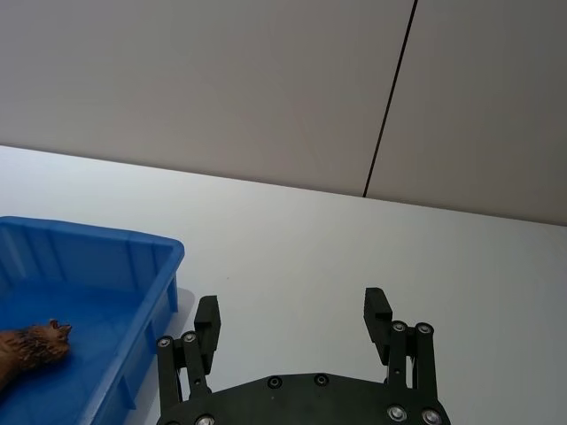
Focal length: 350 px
**Work out how far the spot at pixel <461, 171> is from the camera's viewpoint. In inches, please. Number only.**
20.5

**Work out how far the spot at pixel <20, 66> is from the camera's viewpoint. In inches, please. Number only.**
20.0

**Work out how far the spot at pixel <358, 302> is from the camera's viewpoint. In inches, please. Number only.**
14.8

